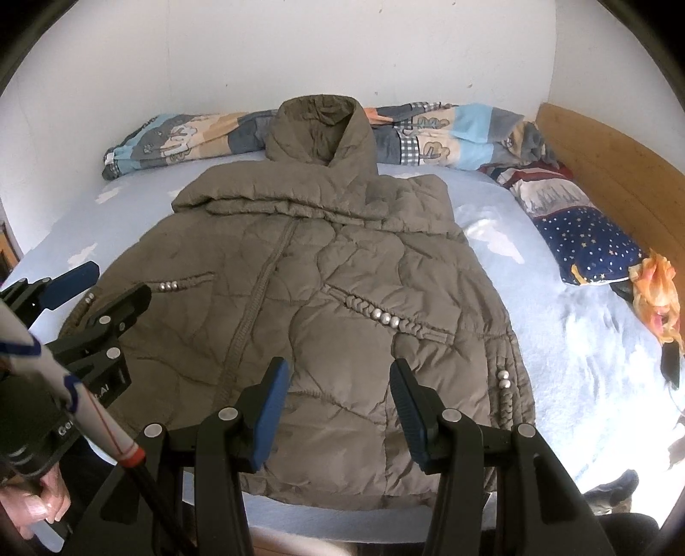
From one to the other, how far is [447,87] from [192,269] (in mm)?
1279

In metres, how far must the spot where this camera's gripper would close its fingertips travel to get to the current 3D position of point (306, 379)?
0.09

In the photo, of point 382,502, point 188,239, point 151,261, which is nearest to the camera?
point 382,502

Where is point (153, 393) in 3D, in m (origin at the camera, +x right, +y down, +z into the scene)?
(-0.170, 0.090, 0.187)

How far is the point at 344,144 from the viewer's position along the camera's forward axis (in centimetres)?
54.7

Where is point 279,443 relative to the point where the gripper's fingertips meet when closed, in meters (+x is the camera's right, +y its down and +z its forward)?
(-0.045, 0.073, 0.040)

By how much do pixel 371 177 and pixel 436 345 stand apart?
0.32 meters

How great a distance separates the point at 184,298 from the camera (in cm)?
26.1

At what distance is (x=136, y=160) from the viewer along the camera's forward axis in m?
0.68

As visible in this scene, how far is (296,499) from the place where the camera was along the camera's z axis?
16.2cm

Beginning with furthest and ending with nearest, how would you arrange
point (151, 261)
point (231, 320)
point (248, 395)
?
1. point (151, 261)
2. point (231, 320)
3. point (248, 395)

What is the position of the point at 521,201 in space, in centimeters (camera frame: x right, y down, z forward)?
(54.5, -27.9, 60.9)

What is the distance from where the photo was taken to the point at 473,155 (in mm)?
655

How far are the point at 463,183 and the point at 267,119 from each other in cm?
64.2

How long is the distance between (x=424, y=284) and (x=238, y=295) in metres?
0.20

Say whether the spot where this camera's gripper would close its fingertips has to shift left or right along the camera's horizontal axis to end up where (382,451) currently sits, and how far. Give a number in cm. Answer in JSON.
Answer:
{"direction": "right", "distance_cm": 3.2}

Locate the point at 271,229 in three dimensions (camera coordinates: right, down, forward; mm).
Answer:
(-94, -92, 355)

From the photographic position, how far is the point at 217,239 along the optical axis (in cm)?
33.4

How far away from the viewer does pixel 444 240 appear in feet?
1.17

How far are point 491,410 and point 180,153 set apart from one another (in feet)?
3.48

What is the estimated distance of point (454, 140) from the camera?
645mm

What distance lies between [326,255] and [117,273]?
304 millimetres

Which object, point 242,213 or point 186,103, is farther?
point 186,103

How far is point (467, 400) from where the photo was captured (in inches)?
7.51

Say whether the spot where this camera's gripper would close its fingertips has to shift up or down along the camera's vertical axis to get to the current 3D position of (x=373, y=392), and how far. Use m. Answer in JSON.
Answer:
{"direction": "down", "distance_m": 0.044}

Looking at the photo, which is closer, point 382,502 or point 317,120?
point 382,502

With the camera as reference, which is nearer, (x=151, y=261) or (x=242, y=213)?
(x=151, y=261)
